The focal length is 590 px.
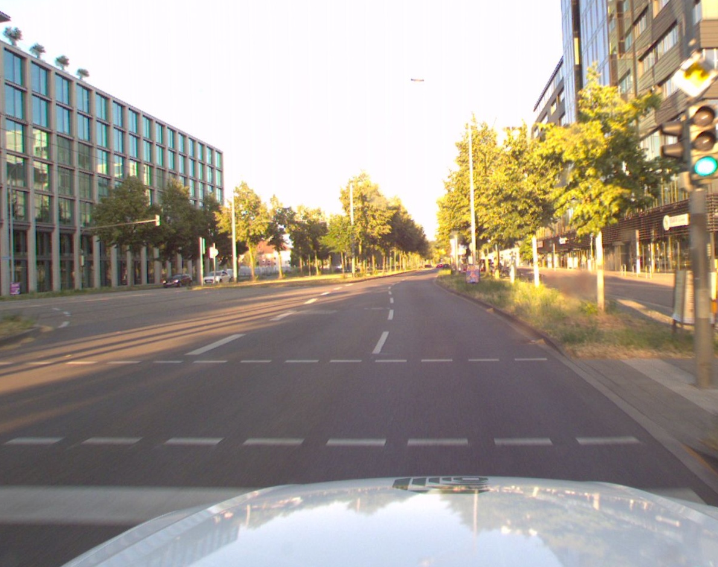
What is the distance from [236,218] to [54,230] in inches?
911

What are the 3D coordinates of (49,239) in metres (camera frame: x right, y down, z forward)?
(-33.14, -4.93, 68.73)

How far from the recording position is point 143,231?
206 ft

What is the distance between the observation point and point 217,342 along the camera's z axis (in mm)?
11932

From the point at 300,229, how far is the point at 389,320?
6708 cm

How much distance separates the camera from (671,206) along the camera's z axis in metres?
38.8

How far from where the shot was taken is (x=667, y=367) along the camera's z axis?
7531 millimetres

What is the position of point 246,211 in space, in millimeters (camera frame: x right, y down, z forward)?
(-10961, -7325, 61182)

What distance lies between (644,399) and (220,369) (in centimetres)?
580

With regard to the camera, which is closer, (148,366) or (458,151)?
(148,366)

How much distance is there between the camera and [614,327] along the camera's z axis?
11.2 meters

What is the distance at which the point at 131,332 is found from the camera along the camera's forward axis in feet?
46.6

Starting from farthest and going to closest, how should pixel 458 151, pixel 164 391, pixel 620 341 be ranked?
pixel 458 151 > pixel 620 341 > pixel 164 391

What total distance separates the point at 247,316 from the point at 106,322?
3.65 m

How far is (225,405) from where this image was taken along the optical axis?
6.61 meters

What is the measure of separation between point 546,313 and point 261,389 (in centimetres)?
845

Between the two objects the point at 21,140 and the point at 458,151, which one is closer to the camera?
the point at 458,151

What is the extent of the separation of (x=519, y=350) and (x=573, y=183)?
4.66m

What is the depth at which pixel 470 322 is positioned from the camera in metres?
14.2

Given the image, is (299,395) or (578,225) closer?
(299,395)

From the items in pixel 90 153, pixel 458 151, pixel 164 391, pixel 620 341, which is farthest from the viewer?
pixel 90 153

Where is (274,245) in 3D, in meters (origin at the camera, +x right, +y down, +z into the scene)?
(-9.42, -4.52, 70.49)

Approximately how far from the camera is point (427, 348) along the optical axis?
10.1m
